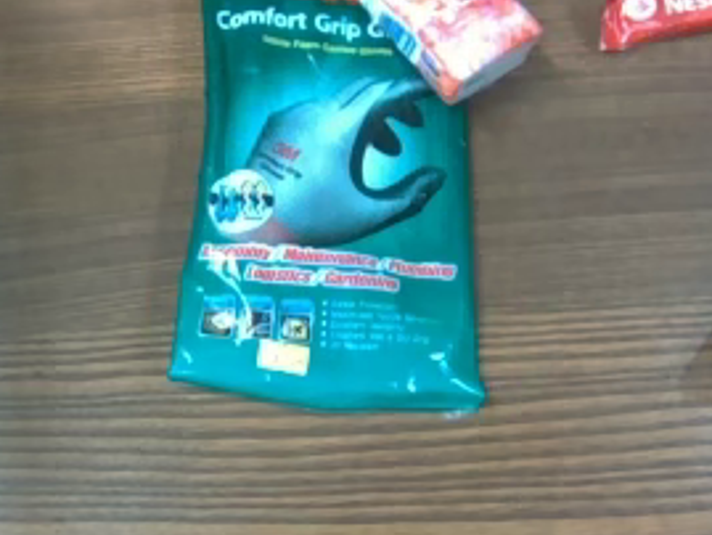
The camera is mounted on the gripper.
In this picture, how far from the camera is the point at (628, 488)? Answer in inches.
15.6 inches
At what distance from the camera does the point at (649, 186) appear? Answer in inches.
17.7 inches
I'm checking: the point at (199, 271) further than 10 inches from the camera? (yes/no)
yes
What distance separates the point at (297, 276) from the camera? Answer in inches.
15.1 inches
Let me know the depth of the point at (382, 515). Answer in inches.
14.9 inches
